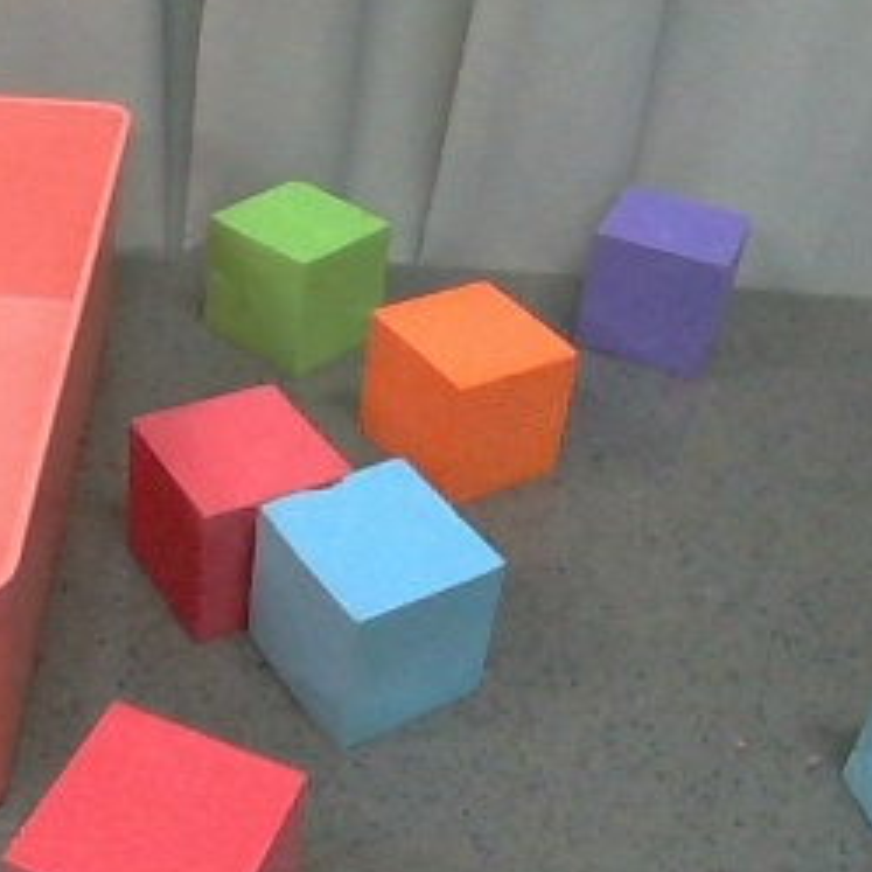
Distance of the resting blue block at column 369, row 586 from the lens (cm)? I'd say 42.8 cm.
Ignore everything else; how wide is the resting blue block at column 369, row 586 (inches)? 3.3 in or so.
